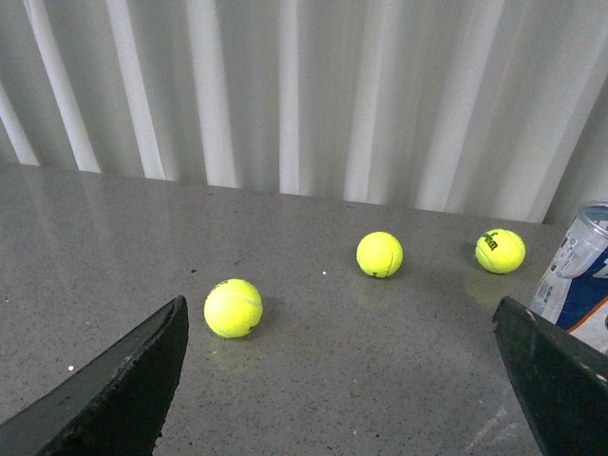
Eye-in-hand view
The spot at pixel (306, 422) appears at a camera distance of 14.3 inches.
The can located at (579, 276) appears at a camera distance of 13.1 inches.
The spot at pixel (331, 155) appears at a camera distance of 29.0 inches.
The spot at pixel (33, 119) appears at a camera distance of 32.1 inches.
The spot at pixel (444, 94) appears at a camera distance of 25.3 inches.
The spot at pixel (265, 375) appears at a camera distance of 16.0 inches.
